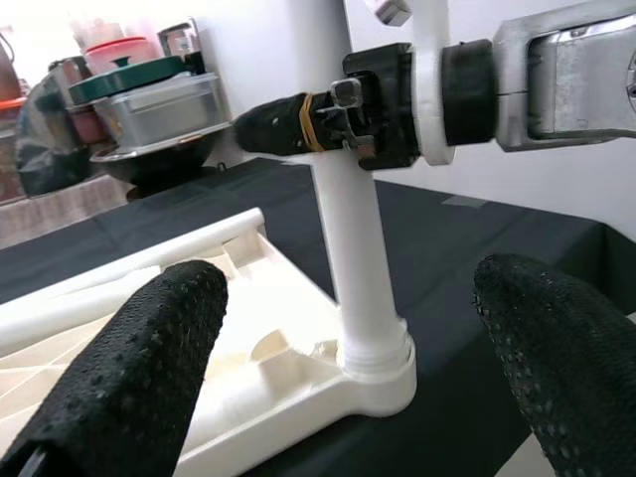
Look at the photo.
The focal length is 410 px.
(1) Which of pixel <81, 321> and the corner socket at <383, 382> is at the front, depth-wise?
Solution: The corner socket at <383, 382>
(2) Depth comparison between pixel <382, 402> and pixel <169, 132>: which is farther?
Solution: Pixel <169, 132>
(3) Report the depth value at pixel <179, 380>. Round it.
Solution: Around 7cm
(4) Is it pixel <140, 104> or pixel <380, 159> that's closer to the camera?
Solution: Pixel <380, 159>
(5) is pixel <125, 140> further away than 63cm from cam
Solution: Yes
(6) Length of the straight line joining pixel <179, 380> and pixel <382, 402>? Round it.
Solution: Around 21cm
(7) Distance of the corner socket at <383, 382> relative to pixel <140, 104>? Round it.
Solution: Around 86cm
